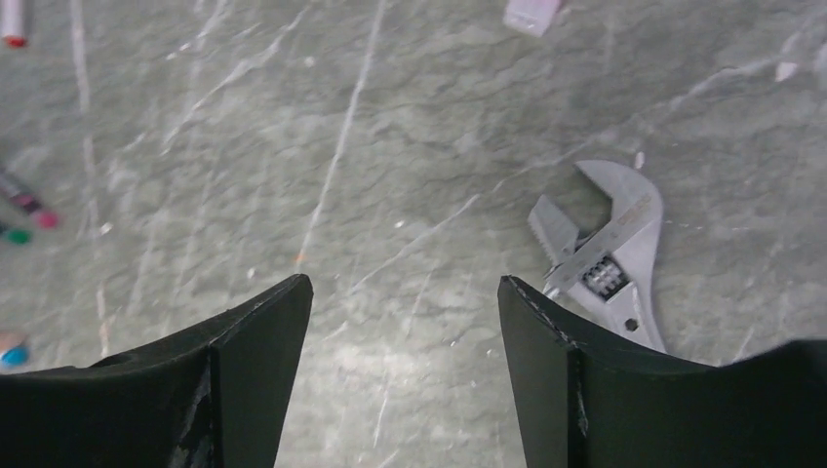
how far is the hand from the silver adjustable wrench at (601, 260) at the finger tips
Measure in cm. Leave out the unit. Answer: 10.9
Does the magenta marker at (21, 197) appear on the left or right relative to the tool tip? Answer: left
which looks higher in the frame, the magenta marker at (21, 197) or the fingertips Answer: the magenta marker at (21, 197)
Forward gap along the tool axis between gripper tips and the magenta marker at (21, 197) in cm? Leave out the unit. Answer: 11.8
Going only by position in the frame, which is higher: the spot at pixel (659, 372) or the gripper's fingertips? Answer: the gripper's fingertips
